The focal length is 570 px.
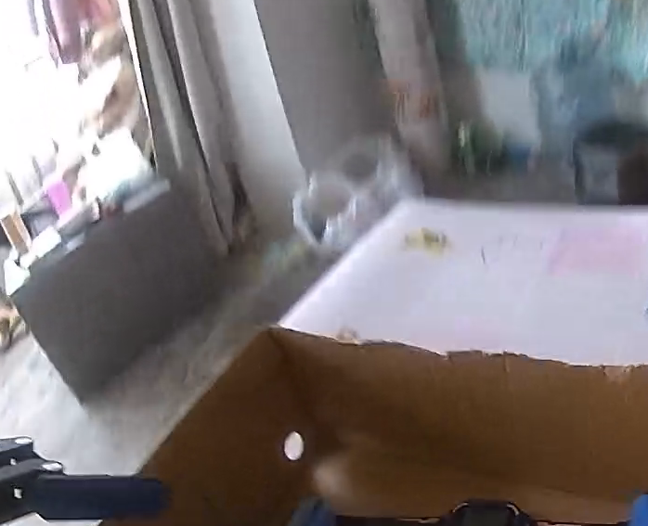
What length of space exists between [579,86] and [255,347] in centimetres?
160.8

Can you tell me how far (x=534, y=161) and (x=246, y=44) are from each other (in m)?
1.05

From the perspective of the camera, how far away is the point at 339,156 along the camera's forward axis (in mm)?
1844

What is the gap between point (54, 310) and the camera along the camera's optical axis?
1.44 m

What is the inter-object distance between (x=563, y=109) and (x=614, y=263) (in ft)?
4.33

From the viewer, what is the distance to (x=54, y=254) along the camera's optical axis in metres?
1.44

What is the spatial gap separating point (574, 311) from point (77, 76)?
211.6 centimetres

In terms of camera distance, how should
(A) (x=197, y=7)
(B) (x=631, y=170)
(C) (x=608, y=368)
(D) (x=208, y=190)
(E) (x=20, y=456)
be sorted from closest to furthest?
(E) (x=20, y=456) < (C) (x=608, y=368) < (B) (x=631, y=170) < (A) (x=197, y=7) < (D) (x=208, y=190)

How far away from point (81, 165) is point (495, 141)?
4.755ft

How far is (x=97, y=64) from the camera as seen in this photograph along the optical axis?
1928mm

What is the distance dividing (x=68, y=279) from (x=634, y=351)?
1.42 meters

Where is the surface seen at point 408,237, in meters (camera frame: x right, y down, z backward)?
(0.100, -0.030, -0.677)

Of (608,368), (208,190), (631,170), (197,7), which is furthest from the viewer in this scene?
(208,190)

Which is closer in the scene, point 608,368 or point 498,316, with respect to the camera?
point 608,368

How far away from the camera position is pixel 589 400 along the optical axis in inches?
10.23

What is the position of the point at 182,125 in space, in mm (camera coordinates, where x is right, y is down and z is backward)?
(-470, -446, -1780)

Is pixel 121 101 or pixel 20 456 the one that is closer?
pixel 20 456

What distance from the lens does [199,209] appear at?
1.86 m

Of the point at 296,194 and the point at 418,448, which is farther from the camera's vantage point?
the point at 296,194

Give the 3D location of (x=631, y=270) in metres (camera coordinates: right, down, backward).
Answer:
(0.288, 0.000, -0.485)

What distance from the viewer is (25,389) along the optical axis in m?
1.75

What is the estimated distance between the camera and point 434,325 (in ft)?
1.68

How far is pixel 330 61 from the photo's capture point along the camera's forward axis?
1876mm
